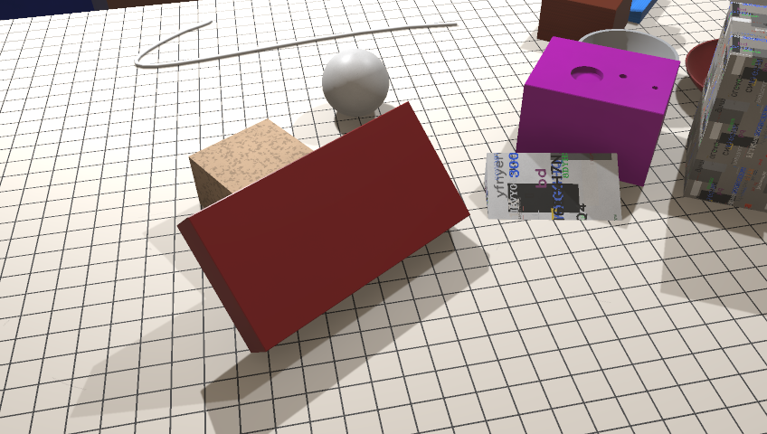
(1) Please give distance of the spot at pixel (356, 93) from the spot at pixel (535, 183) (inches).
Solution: 6.4 inches
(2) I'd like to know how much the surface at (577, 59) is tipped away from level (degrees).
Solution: 0°
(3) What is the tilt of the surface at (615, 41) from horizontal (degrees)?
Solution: 71°
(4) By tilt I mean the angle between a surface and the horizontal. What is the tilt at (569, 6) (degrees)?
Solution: 90°
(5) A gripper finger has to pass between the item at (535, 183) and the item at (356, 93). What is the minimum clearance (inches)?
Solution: 4.4 inches
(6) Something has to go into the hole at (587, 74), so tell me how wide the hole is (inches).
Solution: 1.0 inches
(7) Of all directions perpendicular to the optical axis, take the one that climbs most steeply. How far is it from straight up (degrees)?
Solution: 42°
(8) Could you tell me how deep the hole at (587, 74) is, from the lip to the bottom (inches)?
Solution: 0.2 inches
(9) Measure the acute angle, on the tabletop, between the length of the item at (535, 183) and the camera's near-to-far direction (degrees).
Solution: 87°
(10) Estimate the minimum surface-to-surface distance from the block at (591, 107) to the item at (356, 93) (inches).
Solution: 4.6 inches
